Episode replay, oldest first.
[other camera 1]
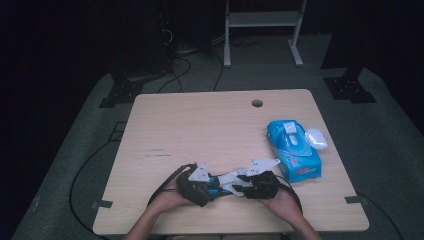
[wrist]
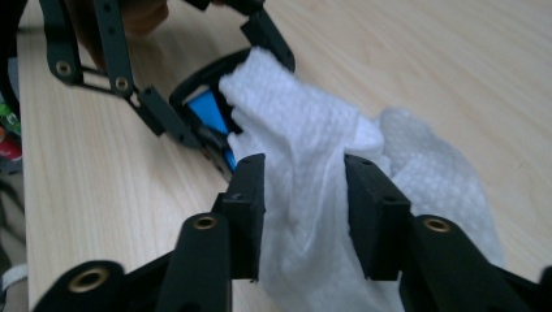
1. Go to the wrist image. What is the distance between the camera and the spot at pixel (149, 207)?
15.3 cm
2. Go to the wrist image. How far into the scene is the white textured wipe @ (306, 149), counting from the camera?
10.1 cm
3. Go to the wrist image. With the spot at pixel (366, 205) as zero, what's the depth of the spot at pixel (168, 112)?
6.4 cm
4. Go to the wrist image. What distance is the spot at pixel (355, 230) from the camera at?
8.2 cm
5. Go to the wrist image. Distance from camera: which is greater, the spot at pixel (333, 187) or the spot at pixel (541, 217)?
the spot at pixel (541, 217)
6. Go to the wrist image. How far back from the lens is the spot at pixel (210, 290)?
4.8 cm
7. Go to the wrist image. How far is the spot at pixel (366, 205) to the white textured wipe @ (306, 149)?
3.2 cm
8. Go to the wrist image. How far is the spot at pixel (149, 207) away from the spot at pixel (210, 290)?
12.1 cm
